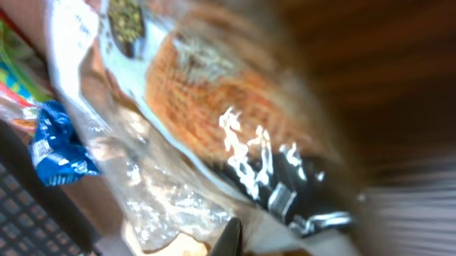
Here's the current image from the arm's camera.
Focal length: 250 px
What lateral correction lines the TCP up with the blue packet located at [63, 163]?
left 13 cm
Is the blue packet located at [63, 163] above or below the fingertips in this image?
above
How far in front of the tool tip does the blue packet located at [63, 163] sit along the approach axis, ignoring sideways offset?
8 cm
